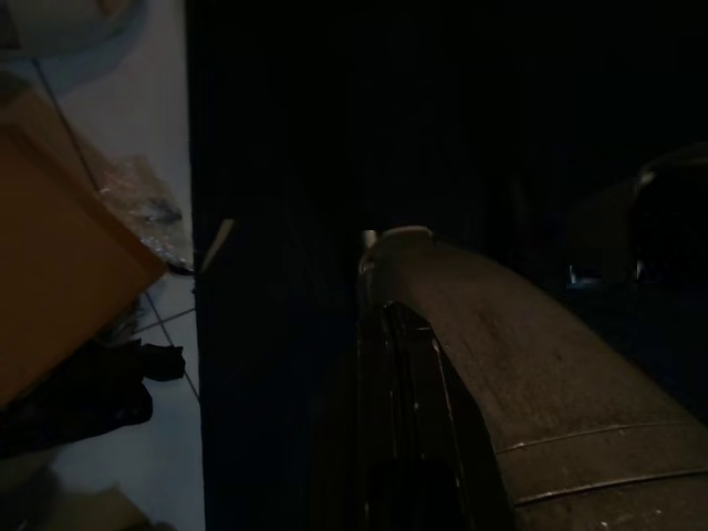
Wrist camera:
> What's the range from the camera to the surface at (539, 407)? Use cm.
~9.9 centimeters
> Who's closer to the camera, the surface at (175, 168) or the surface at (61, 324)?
The surface at (61, 324)
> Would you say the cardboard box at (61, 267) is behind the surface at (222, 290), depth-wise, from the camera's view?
No
